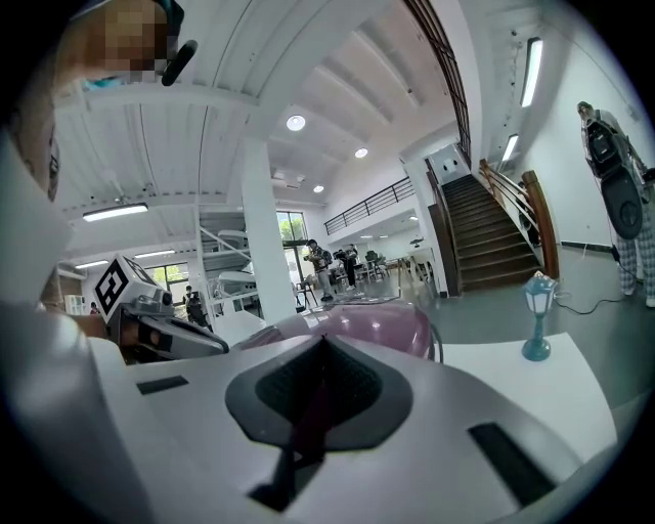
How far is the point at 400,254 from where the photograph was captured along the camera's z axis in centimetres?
722.6

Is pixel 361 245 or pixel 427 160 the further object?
pixel 361 245

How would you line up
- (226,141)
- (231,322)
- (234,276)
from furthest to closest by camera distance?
1. (231,322)
2. (226,141)
3. (234,276)

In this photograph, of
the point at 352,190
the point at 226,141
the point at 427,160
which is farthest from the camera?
the point at 352,190

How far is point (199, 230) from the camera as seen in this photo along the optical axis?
113.3 cm

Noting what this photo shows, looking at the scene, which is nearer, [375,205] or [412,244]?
[412,244]

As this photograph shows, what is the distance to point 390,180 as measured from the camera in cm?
614.5

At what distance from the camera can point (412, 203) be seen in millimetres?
5481

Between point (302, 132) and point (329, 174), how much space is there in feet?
10.325

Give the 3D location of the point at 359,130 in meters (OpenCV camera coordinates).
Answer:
(1.425, -5.597, 5.480)

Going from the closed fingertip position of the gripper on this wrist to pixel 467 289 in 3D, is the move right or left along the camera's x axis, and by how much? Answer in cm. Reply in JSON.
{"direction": "right", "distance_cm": 201.2}

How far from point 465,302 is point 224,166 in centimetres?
383.9

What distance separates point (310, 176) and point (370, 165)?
3.115m

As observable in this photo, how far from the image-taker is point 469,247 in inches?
83.24

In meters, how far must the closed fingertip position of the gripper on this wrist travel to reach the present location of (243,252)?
1.503

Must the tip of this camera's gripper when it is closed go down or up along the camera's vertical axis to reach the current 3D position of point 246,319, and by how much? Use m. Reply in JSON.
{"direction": "down", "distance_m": 0.857}

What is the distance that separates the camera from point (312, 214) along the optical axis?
26.708 ft

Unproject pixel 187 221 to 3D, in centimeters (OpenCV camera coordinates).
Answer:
(-331.5, -90.9, 290.2)

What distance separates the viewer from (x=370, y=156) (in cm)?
646.1

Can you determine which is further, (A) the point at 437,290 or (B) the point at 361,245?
(B) the point at 361,245

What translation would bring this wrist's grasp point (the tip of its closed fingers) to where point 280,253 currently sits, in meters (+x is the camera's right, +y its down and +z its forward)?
(-0.408, -0.110, 1.260)

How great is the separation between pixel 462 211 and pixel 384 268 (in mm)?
3443

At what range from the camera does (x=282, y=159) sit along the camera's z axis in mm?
5894

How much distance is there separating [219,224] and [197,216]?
427 mm

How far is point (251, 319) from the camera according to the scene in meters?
2.013

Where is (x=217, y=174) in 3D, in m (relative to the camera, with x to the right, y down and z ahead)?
(-1.751, -1.365, 1.990)

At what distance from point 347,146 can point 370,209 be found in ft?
10.480
